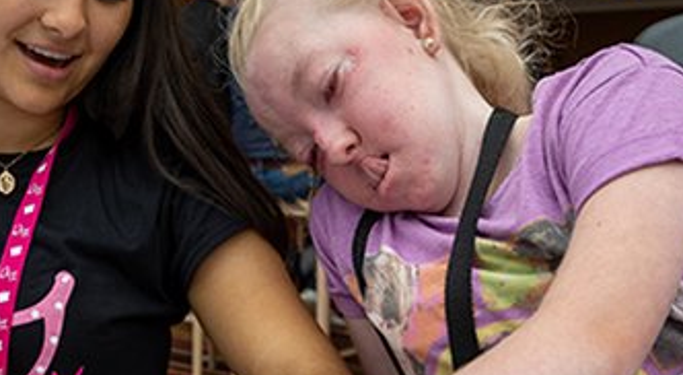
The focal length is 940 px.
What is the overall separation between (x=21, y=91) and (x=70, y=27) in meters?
0.09

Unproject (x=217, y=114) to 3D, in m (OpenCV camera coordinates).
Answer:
(-0.14, -0.08, 1.07)

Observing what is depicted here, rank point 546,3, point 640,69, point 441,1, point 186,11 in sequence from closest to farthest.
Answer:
point 640,69 < point 441,1 < point 546,3 < point 186,11

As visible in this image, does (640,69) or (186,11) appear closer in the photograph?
(640,69)

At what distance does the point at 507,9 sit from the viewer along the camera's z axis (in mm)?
1059

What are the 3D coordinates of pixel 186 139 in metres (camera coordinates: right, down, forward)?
(-0.17, -0.05, 1.02)

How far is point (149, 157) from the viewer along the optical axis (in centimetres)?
103

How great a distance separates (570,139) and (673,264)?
0.48 feet

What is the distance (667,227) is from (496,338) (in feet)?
0.61

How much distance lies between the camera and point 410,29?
34.5 inches

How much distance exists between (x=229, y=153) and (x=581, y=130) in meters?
0.44

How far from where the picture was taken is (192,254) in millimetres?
985

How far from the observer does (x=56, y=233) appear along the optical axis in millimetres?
987

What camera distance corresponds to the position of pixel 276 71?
0.83 meters

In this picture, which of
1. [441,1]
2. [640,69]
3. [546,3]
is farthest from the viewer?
[546,3]

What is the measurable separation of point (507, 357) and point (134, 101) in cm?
59

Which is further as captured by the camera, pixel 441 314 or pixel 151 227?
pixel 151 227

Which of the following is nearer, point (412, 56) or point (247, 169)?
point (412, 56)

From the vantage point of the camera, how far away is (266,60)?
84cm

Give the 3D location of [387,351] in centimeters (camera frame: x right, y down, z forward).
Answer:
(5, 16, 92)

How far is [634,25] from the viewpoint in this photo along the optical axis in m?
13.1

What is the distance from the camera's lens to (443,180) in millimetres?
822

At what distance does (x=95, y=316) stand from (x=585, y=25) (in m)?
13.0
